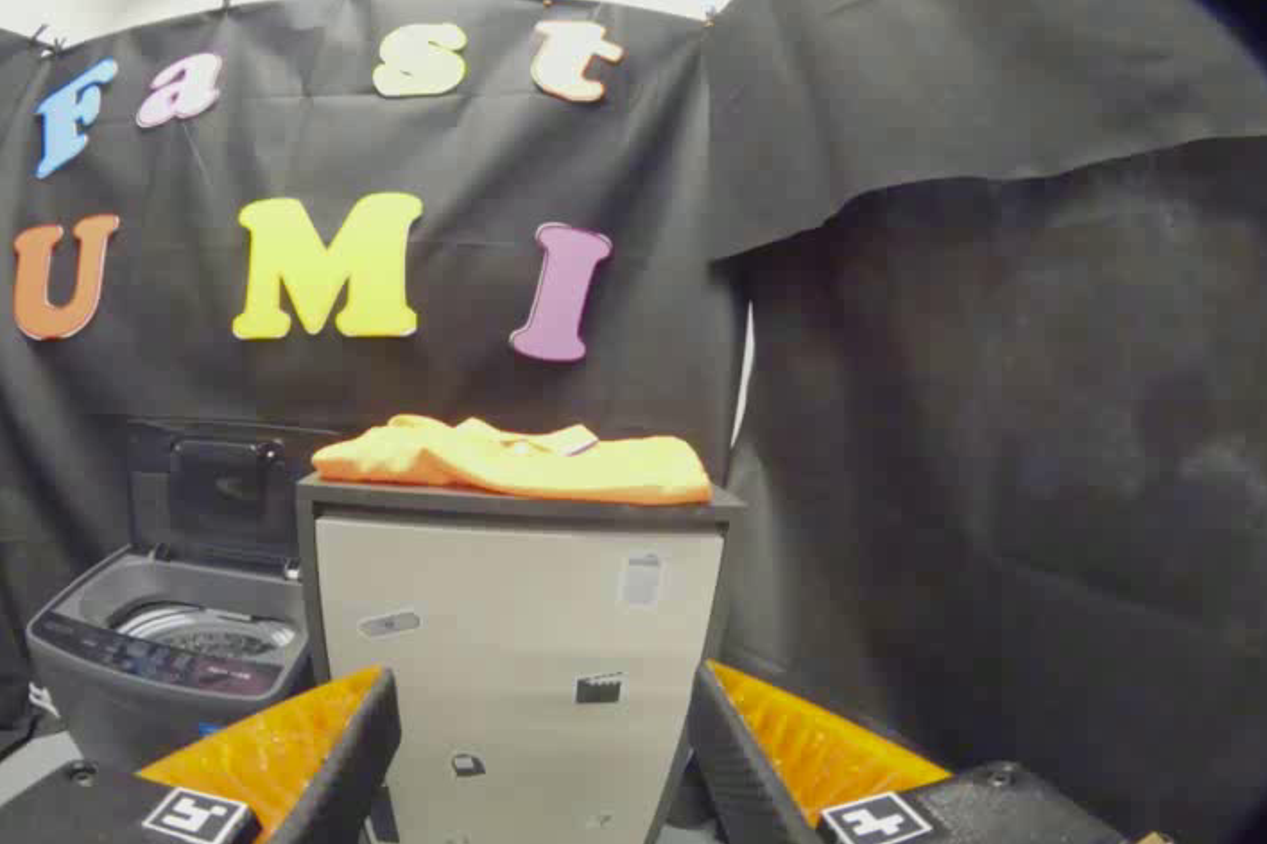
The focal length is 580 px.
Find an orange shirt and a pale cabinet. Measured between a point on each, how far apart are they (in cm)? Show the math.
Orange shirt: pixel (517, 459), depth ≈ 55.5 cm
Pale cabinet: pixel (511, 696), depth ≈ 53.8 cm
Difference in the image plane ≈ 27.7 cm
Depth difference = 55.5 − 53.8 = 1.7 cm
Straight-line distance = √(difference in the image plane² + depth difference²) = √(27.7² + 1.7²) = 27.8 cm
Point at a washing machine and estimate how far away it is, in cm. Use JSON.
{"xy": [171, 656], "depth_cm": 50.0}
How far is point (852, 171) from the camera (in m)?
0.595
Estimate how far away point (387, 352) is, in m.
1.019
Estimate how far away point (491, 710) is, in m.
0.541
